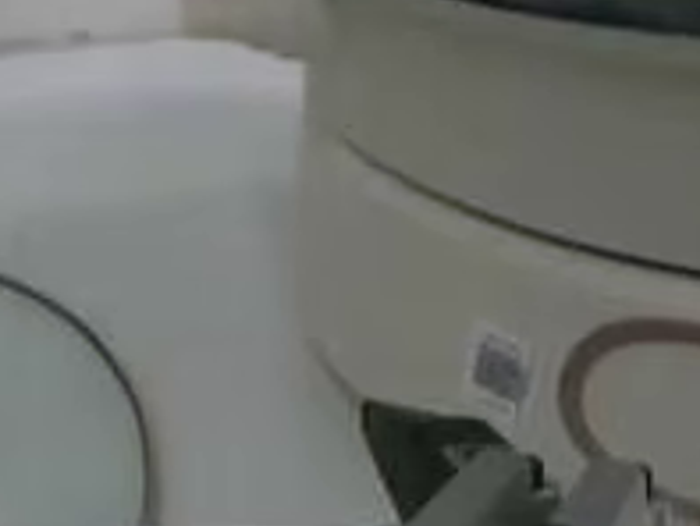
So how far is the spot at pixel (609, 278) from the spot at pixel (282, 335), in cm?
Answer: about 15.5 centimeters
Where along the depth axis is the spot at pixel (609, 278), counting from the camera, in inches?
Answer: about 11.4 inches
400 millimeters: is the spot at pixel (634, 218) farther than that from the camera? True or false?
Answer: false
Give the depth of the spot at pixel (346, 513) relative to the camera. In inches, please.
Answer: about 13.6 inches
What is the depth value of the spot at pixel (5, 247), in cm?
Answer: about 46.5 centimeters
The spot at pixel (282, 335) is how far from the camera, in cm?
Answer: about 42.0 centimeters
